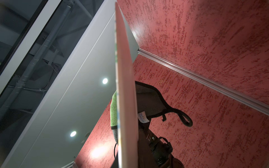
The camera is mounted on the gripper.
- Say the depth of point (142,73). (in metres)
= 0.761
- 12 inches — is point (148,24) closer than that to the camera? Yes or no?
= no
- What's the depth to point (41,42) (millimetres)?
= 1355
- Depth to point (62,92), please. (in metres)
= 1.599
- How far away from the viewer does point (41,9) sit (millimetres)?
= 1006
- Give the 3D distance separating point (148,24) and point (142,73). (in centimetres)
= 36.4
